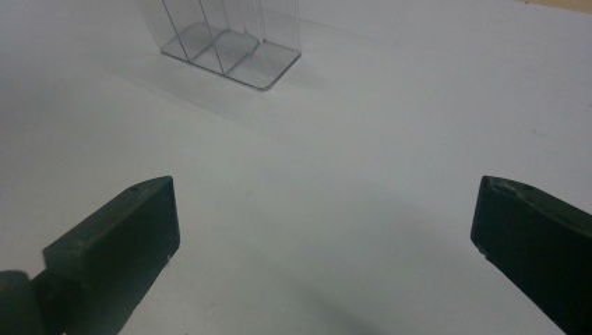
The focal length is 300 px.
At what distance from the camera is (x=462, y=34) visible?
26.8 centimetres

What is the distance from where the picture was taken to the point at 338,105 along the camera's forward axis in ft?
0.75

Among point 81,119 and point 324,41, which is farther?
point 324,41

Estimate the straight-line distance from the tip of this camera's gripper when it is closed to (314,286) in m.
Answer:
0.07

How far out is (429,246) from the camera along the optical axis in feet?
0.53

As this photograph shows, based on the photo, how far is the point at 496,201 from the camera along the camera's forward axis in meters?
0.08

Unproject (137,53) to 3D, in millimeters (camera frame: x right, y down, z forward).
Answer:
(-153, -110, 291)

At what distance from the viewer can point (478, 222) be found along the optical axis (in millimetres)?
87

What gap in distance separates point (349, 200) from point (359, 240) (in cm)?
2.6

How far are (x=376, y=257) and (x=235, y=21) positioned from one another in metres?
0.17

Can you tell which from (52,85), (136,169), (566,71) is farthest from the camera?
(52,85)

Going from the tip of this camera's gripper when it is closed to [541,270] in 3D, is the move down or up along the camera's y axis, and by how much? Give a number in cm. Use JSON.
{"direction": "down", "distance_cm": 1.7}

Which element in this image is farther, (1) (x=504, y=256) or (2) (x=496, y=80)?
(2) (x=496, y=80)

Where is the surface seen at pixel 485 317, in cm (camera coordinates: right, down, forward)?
(8.8, 7.0, 14.0)

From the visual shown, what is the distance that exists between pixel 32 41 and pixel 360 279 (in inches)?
15.97

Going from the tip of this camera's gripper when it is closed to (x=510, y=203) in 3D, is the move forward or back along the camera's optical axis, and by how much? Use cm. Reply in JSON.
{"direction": "back", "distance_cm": 3.7}

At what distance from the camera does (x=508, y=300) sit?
0.14 metres

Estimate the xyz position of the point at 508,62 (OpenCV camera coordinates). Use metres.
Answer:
(0.171, -0.084, 0.242)

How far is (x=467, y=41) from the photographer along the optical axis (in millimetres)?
262

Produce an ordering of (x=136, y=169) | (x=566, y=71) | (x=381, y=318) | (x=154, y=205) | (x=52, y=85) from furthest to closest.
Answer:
(x=52, y=85) → (x=566, y=71) → (x=136, y=169) → (x=381, y=318) → (x=154, y=205)

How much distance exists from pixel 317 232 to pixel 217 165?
0.269 ft

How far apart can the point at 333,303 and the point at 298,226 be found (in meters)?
0.04

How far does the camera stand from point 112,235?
2.49 inches

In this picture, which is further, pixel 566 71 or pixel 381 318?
pixel 566 71

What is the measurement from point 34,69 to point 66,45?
4.1cm

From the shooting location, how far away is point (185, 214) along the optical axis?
184mm

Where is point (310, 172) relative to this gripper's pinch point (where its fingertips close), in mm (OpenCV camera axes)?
(1, -3, 82)
